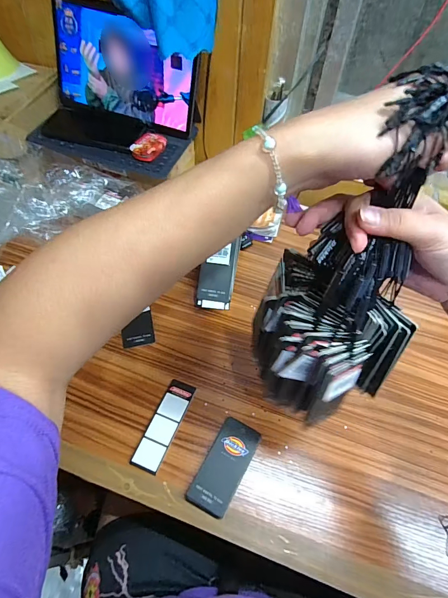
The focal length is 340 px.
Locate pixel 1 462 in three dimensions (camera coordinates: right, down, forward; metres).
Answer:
(-0.102, 0.075, 0.157)

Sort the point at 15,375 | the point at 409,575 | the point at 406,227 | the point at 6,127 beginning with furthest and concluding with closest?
the point at 6,127 > the point at 409,575 > the point at 406,227 > the point at 15,375

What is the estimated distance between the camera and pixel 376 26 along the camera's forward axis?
67.2 centimetres

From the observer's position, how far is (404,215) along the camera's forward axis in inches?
8.61

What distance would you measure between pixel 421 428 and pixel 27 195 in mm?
710

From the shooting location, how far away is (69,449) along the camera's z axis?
0.43 metres

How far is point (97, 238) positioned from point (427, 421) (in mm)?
509

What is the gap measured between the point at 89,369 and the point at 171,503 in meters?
0.21

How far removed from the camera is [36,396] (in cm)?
18.8

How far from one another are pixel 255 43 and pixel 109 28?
25.3cm

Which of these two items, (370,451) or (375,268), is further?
(370,451)

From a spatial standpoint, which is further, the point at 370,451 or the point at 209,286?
the point at 209,286

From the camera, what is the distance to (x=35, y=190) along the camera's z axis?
0.59 m

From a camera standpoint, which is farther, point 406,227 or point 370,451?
point 370,451

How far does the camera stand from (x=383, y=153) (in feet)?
0.61

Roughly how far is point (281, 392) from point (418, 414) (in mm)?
282

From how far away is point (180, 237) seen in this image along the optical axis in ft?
0.61

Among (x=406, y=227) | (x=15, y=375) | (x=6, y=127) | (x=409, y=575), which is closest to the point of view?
(x=15, y=375)

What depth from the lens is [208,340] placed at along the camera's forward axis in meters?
0.54

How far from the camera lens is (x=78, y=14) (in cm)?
60.7

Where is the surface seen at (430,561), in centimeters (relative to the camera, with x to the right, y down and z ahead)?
(24.4, 31.0, 38.4)

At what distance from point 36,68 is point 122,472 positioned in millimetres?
750

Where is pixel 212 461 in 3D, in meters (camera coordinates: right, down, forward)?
(-0.015, 0.207, 0.426)
